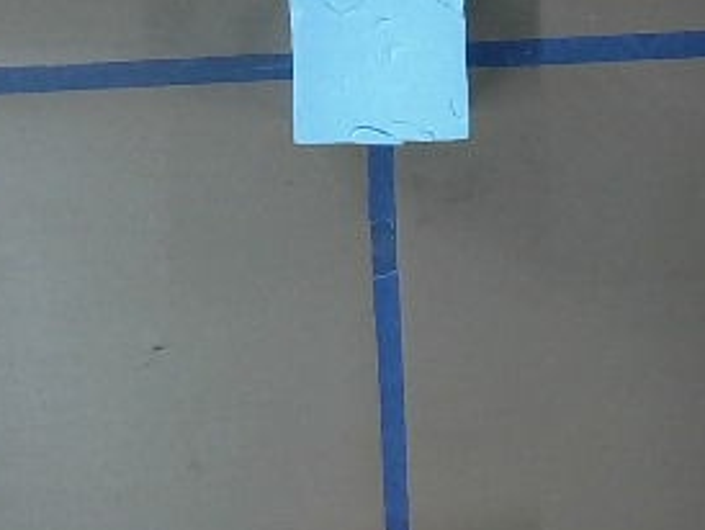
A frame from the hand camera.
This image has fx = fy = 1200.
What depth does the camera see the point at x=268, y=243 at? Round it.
0.47 meters

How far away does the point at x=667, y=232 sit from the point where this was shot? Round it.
0.47 meters

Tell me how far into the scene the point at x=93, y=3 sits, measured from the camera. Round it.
0.45 meters

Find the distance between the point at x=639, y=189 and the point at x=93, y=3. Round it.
0.22 meters

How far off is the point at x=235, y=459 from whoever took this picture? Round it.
0.49 meters

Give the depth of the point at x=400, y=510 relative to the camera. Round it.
0.49 meters

